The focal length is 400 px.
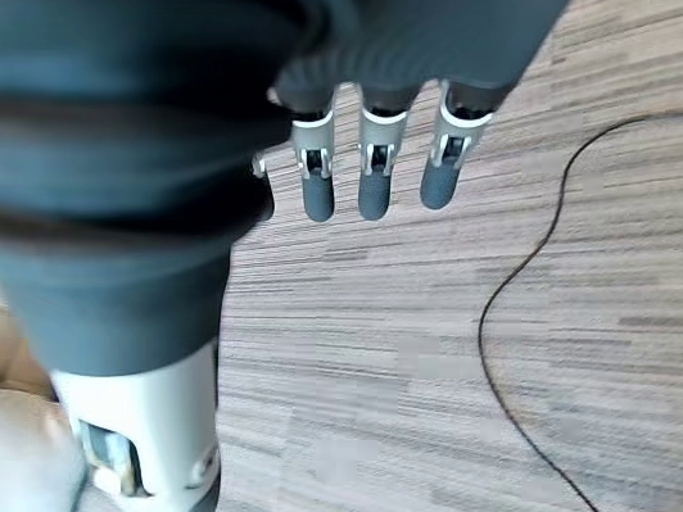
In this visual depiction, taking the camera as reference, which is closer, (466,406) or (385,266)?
(466,406)

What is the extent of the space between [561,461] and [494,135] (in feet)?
1.855

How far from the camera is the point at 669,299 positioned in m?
0.585

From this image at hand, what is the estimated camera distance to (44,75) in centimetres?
3.7

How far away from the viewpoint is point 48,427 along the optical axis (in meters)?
0.925

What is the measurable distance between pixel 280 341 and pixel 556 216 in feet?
1.812

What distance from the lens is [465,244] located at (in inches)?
29.76

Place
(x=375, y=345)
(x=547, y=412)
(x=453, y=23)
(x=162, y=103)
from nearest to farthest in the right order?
(x=162, y=103), (x=453, y=23), (x=547, y=412), (x=375, y=345)

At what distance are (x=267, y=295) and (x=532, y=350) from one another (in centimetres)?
54.5

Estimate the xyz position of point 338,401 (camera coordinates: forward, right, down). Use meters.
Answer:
(0.735, -0.005, 0.269)

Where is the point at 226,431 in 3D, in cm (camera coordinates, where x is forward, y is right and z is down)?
(81.7, -24.4, 37.5)

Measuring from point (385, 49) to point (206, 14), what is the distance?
39mm

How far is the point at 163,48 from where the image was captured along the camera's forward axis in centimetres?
4.0

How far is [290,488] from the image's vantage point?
701mm

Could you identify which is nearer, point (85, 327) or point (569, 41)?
point (85, 327)

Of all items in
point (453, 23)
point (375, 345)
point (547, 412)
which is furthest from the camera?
point (375, 345)

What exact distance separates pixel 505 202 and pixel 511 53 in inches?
28.21

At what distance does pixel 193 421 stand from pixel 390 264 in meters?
0.761

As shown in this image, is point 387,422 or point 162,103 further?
point 387,422

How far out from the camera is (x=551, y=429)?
57.6 centimetres

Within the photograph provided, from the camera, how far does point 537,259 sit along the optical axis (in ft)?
2.251

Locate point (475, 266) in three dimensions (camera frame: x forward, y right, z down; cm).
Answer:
(73.1, 22.9, 1.9)

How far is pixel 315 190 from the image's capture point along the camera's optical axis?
6.75 inches
